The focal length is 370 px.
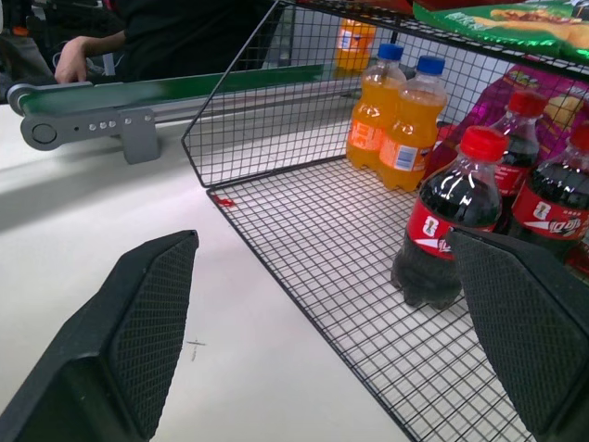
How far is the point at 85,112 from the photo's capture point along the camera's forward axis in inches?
15.58

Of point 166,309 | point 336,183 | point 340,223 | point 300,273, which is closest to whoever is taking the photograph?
point 166,309

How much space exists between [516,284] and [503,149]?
0.699 feet

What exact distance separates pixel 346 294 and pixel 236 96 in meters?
0.324

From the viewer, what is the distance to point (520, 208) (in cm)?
34.0

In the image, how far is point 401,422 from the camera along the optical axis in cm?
23.5

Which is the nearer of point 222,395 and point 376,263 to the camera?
point 222,395

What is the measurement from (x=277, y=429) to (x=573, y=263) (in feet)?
1.117

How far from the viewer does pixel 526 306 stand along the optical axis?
0.232 feet

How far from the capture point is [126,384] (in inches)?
2.40

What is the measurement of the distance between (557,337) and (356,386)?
211mm

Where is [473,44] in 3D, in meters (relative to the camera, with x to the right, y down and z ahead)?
(0.106, -0.105, 0.217)

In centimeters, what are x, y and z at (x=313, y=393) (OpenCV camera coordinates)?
(1.3, 11.5, 24.4)

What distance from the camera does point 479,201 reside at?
0.263 m

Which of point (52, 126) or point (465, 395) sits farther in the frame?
point (52, 126)

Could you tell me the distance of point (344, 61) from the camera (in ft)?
2.303

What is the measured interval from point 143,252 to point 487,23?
24.5 cm

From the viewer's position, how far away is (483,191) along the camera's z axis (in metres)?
0.262

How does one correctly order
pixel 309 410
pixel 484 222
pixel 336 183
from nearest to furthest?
pixel 309 410, pixel 484 222, pixel 336 183

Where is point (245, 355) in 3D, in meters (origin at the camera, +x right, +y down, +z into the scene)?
(-0.035, 0.097, 0.262)

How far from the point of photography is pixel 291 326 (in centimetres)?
28.8

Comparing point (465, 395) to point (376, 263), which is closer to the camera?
point (465, 395)

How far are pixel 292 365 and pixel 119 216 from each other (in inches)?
9.58
